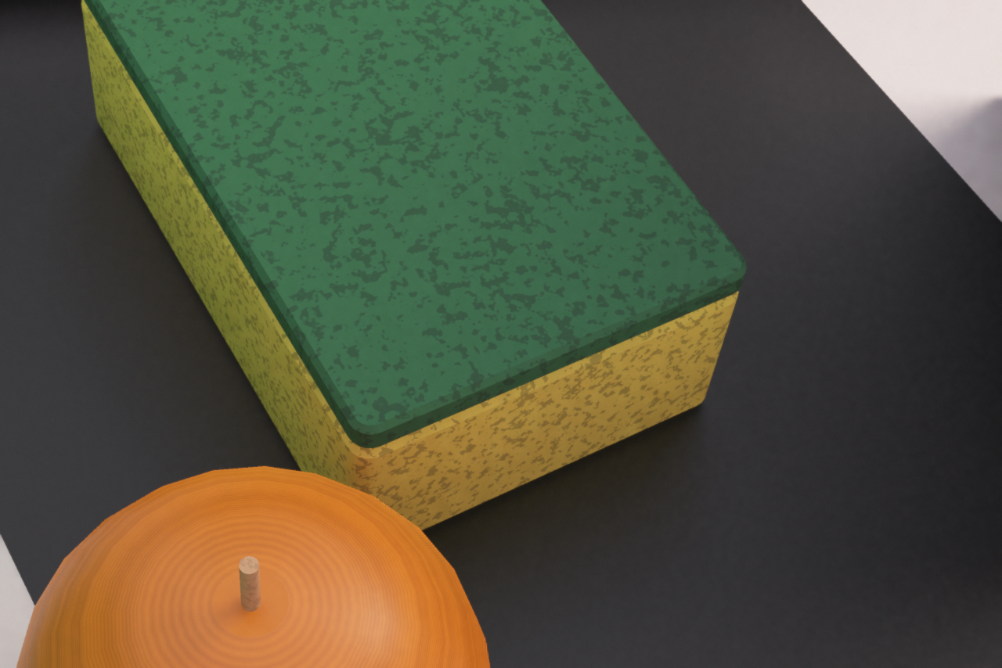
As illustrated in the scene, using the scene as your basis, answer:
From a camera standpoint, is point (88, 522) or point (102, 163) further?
point (102, 163)

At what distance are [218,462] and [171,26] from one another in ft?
0.255

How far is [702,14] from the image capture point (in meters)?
0.395

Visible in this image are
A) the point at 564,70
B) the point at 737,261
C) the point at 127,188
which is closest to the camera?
the point at 737,261

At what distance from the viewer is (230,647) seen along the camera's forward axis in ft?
0.761

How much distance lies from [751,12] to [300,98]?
0.124m

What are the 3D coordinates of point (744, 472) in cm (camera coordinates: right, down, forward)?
(4.4, 2.5, 32.8)

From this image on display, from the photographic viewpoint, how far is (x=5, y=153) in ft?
1.167

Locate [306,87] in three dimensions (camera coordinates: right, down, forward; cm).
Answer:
(-3.4, -4.3, 31.7)

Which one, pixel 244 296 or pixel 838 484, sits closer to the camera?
pixel 244 296

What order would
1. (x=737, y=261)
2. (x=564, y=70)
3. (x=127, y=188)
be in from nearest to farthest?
(x=737, y=261), (x=564, y=70), (x=127, y=188)

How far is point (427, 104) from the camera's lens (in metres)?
0.318

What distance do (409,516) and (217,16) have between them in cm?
9.6

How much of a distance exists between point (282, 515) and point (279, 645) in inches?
0.79

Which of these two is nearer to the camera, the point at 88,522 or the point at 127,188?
the point at 88,522

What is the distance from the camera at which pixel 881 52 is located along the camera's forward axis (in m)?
0.394

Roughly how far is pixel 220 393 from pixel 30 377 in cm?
3.4

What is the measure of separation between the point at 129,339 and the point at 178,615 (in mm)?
108

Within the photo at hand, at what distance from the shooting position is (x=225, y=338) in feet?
1.089

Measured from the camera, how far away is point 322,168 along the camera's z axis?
0.307 meters

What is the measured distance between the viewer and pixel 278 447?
32.2 cm

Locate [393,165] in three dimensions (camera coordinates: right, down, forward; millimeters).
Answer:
(-18, -29, 309)

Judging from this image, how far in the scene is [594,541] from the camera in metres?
0.317
